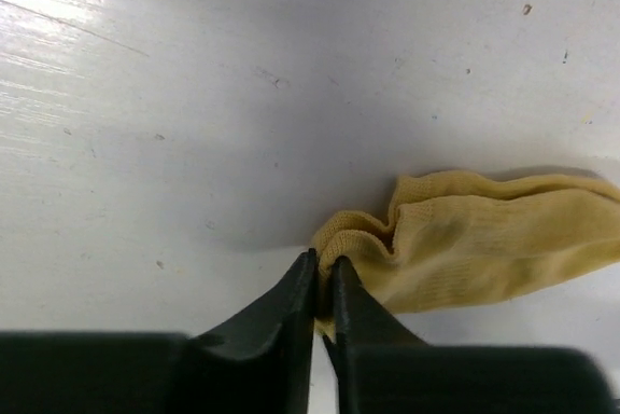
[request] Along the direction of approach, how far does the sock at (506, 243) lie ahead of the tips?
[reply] Projected onto the approach axis, the distance from the fingertips to the sock at (506, 243) comes to 1.8cm.
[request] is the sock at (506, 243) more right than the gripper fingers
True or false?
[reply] True.
